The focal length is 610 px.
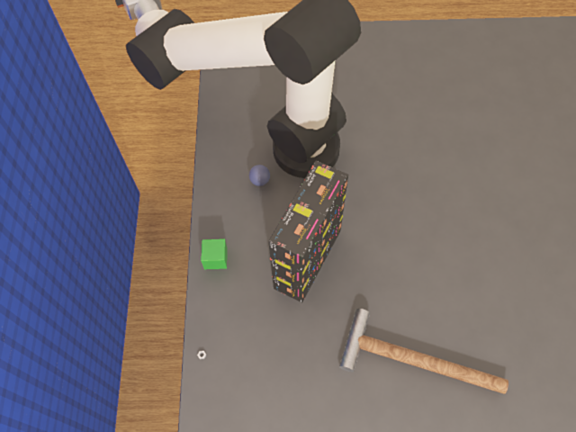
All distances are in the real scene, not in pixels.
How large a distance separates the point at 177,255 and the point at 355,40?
1.281 meters

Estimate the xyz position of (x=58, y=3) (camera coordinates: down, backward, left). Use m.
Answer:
(-0.917, -2.644, 0.991)

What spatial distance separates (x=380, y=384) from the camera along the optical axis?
3.532ft

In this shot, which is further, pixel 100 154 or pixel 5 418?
pixel 100 154

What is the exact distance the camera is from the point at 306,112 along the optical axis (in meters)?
1.108

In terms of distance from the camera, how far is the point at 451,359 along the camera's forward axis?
109.4cm

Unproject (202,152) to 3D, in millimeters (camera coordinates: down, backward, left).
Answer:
(-134, -1300, 182)

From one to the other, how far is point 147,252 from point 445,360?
127.9 centimetres

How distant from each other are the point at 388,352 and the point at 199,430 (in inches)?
13.88

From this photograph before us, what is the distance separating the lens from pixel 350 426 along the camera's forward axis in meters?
1.046

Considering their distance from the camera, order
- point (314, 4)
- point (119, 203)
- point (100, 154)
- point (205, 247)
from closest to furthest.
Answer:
point (314, 4)
point (205, 247)
point (100, 154)
point (119, 203)

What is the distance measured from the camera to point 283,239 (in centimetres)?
96.3

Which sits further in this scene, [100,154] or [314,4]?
[100,154]

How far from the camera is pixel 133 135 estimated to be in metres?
2.328

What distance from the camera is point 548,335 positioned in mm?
1111

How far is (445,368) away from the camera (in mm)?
1063

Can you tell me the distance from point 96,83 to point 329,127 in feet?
5.121
